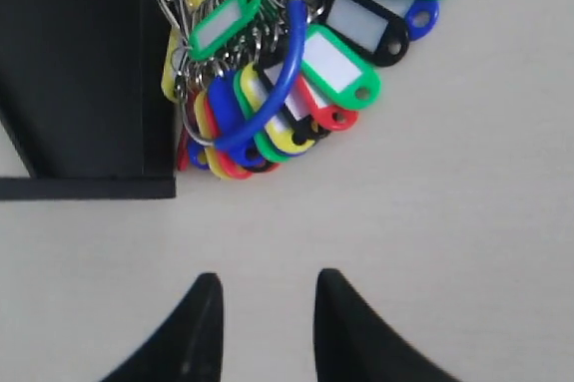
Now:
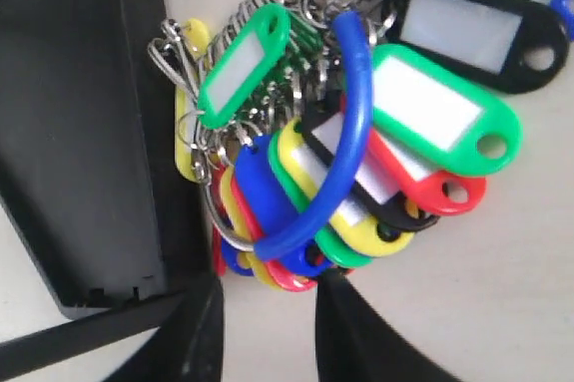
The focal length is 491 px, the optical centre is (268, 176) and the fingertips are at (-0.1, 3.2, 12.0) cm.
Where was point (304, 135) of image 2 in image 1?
[258, 72]
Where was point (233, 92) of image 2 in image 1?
[215, 38]
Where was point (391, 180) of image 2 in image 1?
[305, 106]
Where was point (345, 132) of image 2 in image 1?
[283, 72]
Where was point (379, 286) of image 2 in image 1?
[290, 178]
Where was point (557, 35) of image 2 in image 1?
[403, 36]
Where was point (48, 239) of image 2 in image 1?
[28, 132]
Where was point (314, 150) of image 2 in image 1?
[263, 82]
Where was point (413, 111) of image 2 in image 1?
[324, 67]
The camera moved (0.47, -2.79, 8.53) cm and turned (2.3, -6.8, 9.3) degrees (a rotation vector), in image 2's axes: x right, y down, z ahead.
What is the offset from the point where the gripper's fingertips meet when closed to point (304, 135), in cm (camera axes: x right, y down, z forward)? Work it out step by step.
Same point in image 1: (258, 72)
Lens distortion: small
With the camera's turn undone = (258, 72) rotated by (-2.3, 6.8, -9.3) degrees = (301, 90)
Parallax in y = 90 - 135 = -45 px
Pixels from centre = 90 - 176 = -86 px
Depth = (focal length · move down - pixels from centre · move ahead) / parallax = (491 · (-2.79) - (-86) · 8.53) / (-45) = (-1369.89 - (-733.58)) / (-45) = -636.31 / (-45) = 14.1 cm
Right of the camera = (x - centre x) · depth / focal length = (304 - 268) · 14.1 / 491 = 1.0 cm
Down from the camera = (y - centre y) · depth / focal length = (135 - 176) · 14.1 / 491 = -1.2 cm
From the fingertips = (right, down, depth) - fingertips = (1.0, -1.2, 14.1) - (-0.1, 3.2, 12.0) = (1.1, -4.4, 2.1) cm
If I closed now, would that point be between the fingertips? no
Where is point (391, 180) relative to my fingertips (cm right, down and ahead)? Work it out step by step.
Same point in image 1: (305, 106)
Lens distortion: small
With the camera's turn undone = (305, 106) rotated by (-2.3, 6.8, -9.3) degrees = (353, 115)
Parallax in y = 115 - 180 = -65 px
Pixels from centre = 115 - 176 = -61 px
Depth = (focal length · move down - pixels from centre · move ahead) / parallax = (491 · (-2.79) - (-61) · 8.53) / (-65) = (-1369.89 - (-520.33)) / (-65) = -849.56 / (-65) = 13.1 cm
Right of the camera = (x - centre x) · depth / focal length = (391 - 268) · 13.1 / 491 = 3.3 cm
Down from the camera = (y - centre y) · depth / focal length = (180 - 176) · 13.1 / 491 = 0.1 cm
From the fingertips = (right, down, depth) - fingertips = (3.3, 0.1, 13.1) - (-0.1, 3.2, 12.0) = (3.4, -3.1, 1.1) cm
If I closed now, would that point be between the fingertips? no
